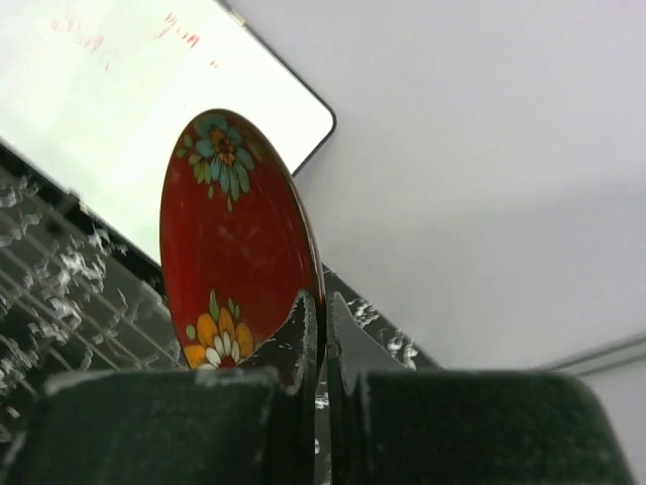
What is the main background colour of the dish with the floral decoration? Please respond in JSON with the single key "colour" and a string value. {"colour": "red"}
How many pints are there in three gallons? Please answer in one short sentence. There are 24 pints in three gallons.
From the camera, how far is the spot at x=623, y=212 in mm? Approx. 485 millimeters
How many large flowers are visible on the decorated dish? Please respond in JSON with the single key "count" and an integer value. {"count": 2}
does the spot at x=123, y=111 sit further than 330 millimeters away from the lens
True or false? True
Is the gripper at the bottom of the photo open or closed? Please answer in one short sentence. The gripper is closed.
